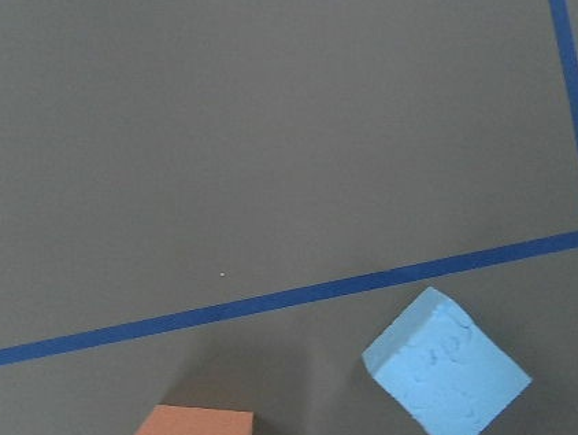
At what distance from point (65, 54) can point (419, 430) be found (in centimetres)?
31.7

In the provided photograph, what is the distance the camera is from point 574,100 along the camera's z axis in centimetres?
38.6

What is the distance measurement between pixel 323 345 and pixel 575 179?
0.18m

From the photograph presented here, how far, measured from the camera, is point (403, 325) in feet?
1.19

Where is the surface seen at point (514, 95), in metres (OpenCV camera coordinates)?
(0.137, -0.074, 0.387)

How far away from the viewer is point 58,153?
390mm

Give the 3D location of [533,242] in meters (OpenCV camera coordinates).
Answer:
(0.149, 0.015, 0.389)

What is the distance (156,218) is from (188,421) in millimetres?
122

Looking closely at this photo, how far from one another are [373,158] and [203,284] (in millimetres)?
130

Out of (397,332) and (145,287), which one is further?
(145,287)

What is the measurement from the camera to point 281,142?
38.9cm

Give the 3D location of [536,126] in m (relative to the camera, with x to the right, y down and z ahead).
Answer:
(0.150, -0.055, 0.387)

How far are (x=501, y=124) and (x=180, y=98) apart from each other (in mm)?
197

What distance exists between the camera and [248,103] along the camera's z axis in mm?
389

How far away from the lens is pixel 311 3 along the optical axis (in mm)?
387

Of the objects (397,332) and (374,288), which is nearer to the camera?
(397,332)

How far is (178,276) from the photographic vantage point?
1.284 ft

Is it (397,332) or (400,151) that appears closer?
(397,332)

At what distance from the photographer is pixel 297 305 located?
391mm

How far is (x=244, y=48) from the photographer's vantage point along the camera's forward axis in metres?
0.39

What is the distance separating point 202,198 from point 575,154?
229mm
